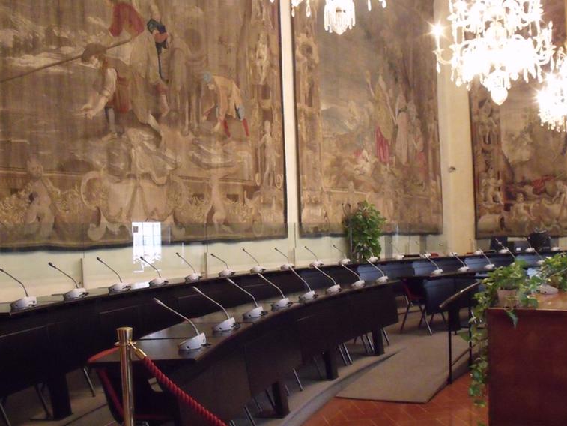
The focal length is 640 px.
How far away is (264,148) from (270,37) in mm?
2114

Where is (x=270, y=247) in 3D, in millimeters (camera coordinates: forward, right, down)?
(11302, -236, 599)

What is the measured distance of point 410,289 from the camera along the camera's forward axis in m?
10.4

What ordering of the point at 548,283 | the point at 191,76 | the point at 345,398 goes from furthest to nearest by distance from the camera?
the point at 191,76 → the point at 345,398 → the point at 548,283

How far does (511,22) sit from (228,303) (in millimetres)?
5083

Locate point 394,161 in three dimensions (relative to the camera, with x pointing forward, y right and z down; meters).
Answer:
(16.30, 2.82, -1.30)

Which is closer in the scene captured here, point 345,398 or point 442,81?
point 345,398

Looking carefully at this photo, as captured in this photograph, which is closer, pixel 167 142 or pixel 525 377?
pixel 525 377

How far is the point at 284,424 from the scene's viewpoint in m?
5.52

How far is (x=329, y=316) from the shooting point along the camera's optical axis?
22.9 feet

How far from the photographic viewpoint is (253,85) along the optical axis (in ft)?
36.8

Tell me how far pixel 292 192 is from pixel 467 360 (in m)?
5.35

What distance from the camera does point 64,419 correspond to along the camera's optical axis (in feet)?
17.0

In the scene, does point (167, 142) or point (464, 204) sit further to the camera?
point (464, 204)

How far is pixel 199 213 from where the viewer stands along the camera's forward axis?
9.64m

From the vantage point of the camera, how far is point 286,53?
40.6ft

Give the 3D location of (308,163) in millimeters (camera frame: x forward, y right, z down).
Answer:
(12611, 486, -977)

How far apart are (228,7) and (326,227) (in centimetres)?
470

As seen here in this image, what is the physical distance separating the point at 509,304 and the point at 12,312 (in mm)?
3713

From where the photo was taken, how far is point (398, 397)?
648 centimetres

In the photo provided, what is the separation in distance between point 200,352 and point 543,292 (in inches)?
121

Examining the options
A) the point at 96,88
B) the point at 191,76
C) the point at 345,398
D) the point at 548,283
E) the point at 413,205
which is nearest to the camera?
the point at 548,283

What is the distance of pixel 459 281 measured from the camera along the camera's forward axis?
33.5ft
